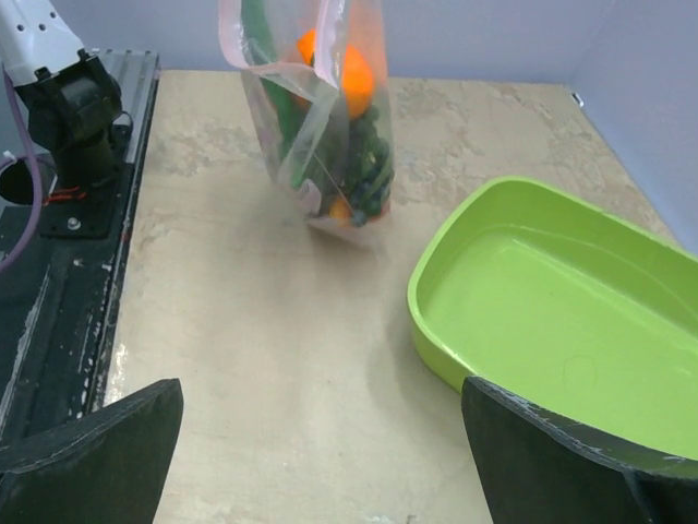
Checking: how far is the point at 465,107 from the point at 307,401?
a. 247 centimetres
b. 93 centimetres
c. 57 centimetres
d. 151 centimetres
c
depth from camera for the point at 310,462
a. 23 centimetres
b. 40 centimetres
b
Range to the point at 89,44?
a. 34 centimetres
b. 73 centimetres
b
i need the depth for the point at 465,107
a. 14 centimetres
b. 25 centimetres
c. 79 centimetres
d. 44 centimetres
c
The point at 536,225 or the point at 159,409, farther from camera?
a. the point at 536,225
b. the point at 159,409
a
